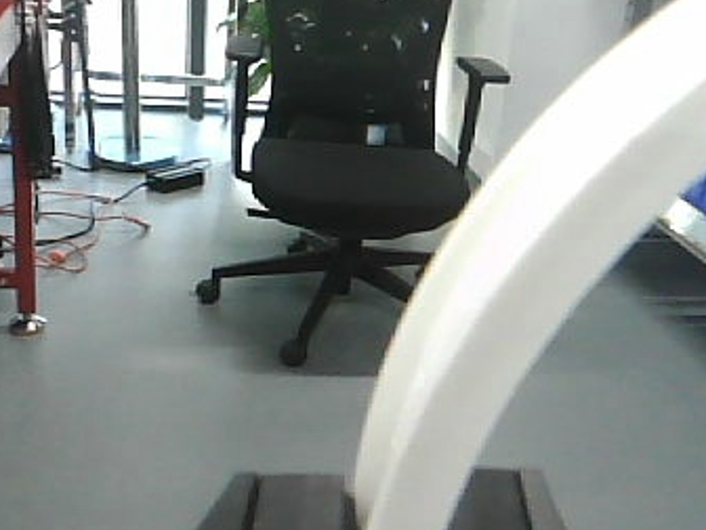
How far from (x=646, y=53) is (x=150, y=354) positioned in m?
2.239

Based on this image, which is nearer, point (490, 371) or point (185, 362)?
point (490, 371)

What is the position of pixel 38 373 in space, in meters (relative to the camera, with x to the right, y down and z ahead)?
(-0.648, 0.223, 2.152)

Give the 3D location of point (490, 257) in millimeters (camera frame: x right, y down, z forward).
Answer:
(11, -1, 82)

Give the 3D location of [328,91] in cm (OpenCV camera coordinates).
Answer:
(-5.9, -42.3, 250.9)

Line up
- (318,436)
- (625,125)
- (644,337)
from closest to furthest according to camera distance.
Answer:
(625,125) → (318,436) → (644,337)

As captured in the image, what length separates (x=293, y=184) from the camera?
219.8 centimetres

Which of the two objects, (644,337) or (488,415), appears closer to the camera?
(488,415)

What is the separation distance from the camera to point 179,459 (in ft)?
6.301

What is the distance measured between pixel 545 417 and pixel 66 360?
1018 millimetres

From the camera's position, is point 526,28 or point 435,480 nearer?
point 435,480

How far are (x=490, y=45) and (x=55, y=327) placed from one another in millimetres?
1536

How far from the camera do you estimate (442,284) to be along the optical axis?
0.092 m

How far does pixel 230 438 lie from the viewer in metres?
1.991

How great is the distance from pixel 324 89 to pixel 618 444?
107.8 centimetres

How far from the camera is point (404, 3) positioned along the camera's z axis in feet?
8.137

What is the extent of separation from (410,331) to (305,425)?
6.502 ft

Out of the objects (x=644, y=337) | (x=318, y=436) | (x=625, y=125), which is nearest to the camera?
(x=625, y=125)

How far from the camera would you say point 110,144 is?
11.058ft

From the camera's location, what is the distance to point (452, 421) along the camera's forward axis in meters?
0.080

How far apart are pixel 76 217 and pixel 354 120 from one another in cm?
87.1

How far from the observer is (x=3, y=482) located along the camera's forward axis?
1.819m

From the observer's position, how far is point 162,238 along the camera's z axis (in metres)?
2.833
